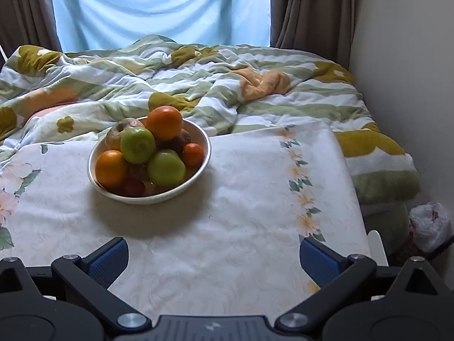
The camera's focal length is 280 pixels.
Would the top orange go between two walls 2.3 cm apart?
No.
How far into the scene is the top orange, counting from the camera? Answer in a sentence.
The photo places the top orange at a depth of 38.4 cm.
